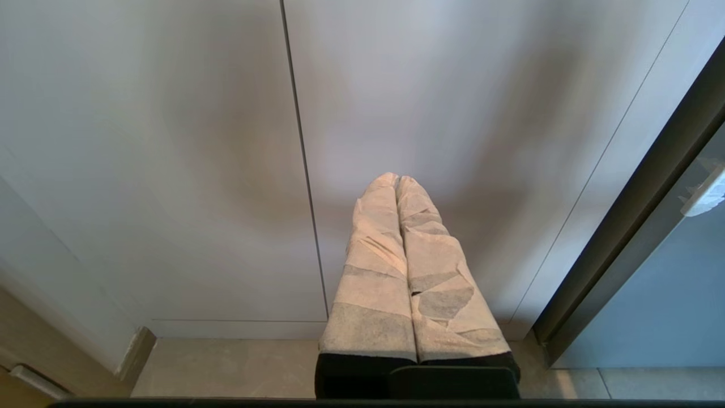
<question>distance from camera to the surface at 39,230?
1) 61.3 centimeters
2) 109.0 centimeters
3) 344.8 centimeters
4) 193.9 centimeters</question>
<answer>1</answer>
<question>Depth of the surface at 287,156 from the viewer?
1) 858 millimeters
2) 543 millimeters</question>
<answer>2</answer>
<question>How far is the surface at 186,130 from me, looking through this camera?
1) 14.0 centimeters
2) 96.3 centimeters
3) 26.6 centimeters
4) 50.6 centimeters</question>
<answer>4</answer>
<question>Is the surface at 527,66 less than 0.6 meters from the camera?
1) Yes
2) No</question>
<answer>1</answer>
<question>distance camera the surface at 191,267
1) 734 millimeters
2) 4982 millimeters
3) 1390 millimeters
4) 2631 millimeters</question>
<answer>1</answer>
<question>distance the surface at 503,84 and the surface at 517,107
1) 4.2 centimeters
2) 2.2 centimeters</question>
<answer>1</answer>
